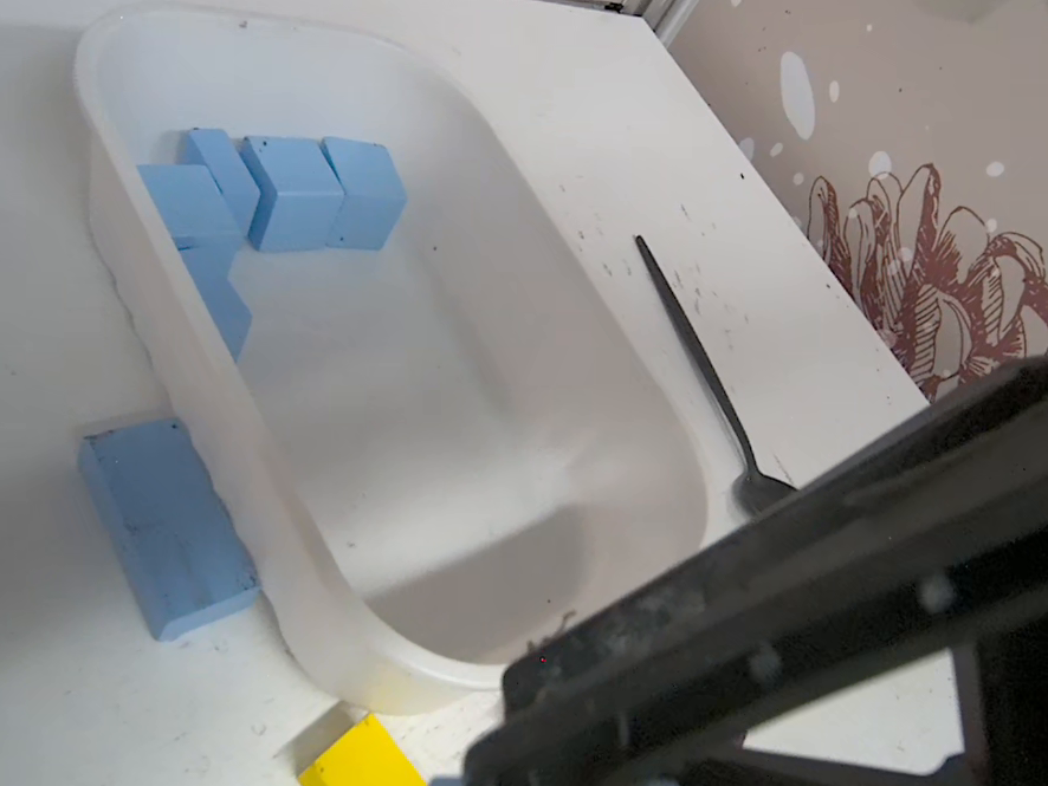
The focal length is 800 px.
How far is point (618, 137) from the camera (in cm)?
54.1
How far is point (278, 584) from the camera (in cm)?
23.1
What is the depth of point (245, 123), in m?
0.32
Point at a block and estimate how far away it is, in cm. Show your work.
Pixel: (189, 570)
Edges: (125, 428), (212, 621)
Size in pixels = √((212 - 125)² + (621 - 428)²) = 212 px
Physical size ≈ 6.3 cm
Depth = focal length × physical size / size in pixels = 800 × 6.3 / 212 = 23.8 cm
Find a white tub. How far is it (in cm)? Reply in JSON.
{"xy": [441, 442], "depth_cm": 32.4}
